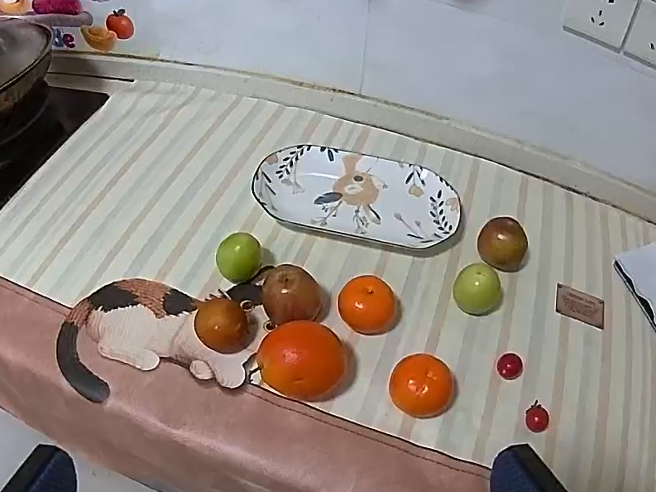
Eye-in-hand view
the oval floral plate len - 28.1 centimeters.
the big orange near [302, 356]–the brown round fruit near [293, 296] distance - 7.6 centimeters.
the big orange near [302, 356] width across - 8.6 centimeters.
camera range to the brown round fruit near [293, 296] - 52.7 centimeters.
